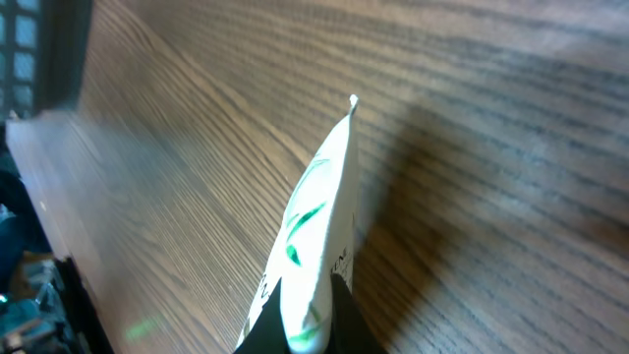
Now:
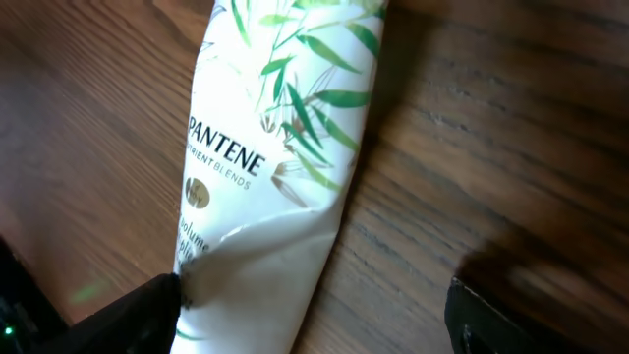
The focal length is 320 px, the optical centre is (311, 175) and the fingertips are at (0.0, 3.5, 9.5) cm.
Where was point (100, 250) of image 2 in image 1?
[179, 311]
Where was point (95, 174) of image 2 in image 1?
[197, 252]
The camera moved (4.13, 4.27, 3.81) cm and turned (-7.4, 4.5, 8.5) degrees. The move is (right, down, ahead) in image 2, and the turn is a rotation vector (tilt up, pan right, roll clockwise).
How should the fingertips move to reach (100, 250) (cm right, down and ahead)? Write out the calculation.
In image 1: (179, 311)
Lens distortion: small
Without the rotation = (179, 311) rotated by (7.4, -4.5, -8.5) degrees = (175, 287)
Disparity in x = 175 - 100 = 75 px
Pixels from centre = 175 - 311 = -136 px
Depth = (focal length × move right - pixels from centre × move ahead) / disparity = (320 × 4.13 - (-136) × 3.81) / 75 = (1321.6 - (-518.16)) / 75 = 1839.76 / 75 = 24.5 cm
Right of the camera ≈ -16.4 cm
Down from the camera ≈ 5.8 cm
Offset = (right, down, depth) - fingertips = (-16.4, 5.8, 24.5) - (0.0, 3.5, 9.5) = (-16.4, 2.3, 15.0) cm
Between the fingers? no
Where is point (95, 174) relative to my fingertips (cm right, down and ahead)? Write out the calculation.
In image 1: (197, 252)
Lens distortion: small
Without the rotation = (197, 252) rotated by (7.4, -4.5, -8.5) degrees = (181, 229)
Disparity in x = 181 - 95 = 86 px
Pixels from centre = 181 - 311 = -130 px
Depth = (focal length × move right - pixels from centre × move ahead) / disparity = (320 × 4.13 - (-130) × 3.81) / 86 = (1321.6 - (-495.3)) / 86 = 1816.9 / 86 = 21.1 cm
Right of the camera ≈ -14.4 cm
Down from the camera ≈ -0.1 cm
Offset = (right, down, depth) - fingertips = (-14.4, -0.1, 21.1) - (0.0, 3.5, 9.5) = (-14.4, -3.6, 11.6) cm
Between the fingers? no
